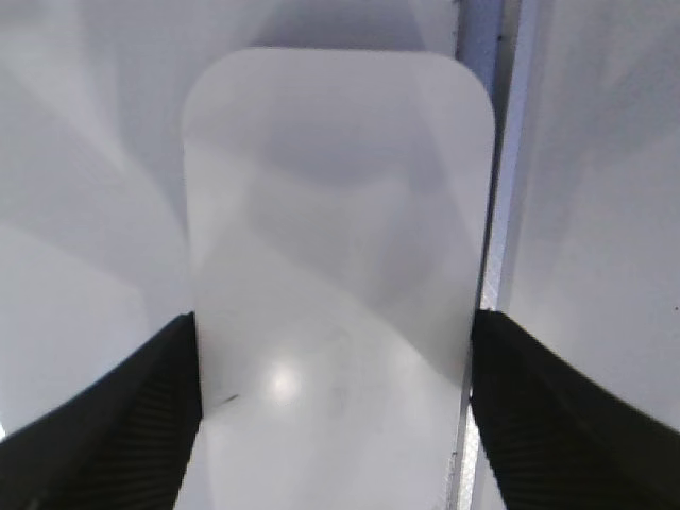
| Tool tip up/down in camera frame to the eraser at <335, 234> | up |
| sensor-to-eraser at <335, 234> distance | 10.2 cm |
